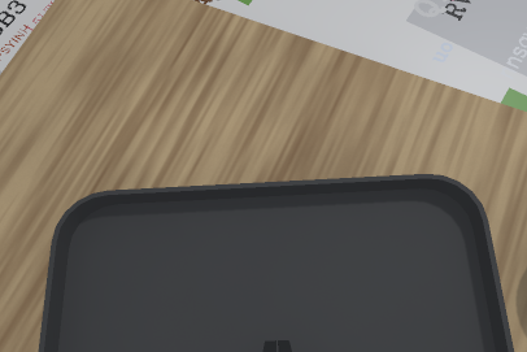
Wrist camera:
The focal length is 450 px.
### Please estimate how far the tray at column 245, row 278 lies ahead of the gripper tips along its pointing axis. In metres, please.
0.023 metres

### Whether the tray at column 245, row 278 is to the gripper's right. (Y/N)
N

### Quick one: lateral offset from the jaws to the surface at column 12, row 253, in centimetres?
left: 12.1 centimetres

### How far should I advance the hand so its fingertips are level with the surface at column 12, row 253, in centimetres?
3.8 centimetres

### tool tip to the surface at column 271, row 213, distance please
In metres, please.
0.060 metres

